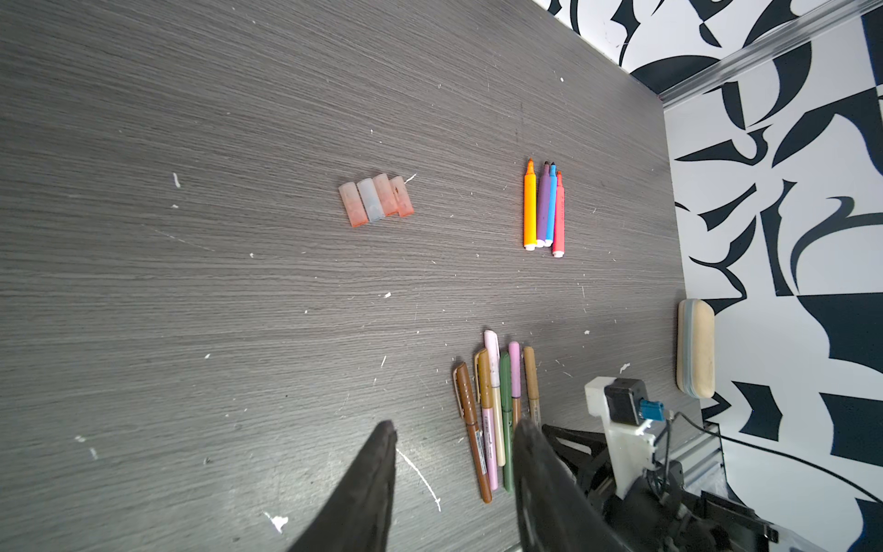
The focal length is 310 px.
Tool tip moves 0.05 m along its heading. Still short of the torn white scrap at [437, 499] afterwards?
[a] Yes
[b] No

a

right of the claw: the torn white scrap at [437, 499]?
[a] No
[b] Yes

a

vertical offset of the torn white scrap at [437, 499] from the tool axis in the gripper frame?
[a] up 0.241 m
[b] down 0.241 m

b

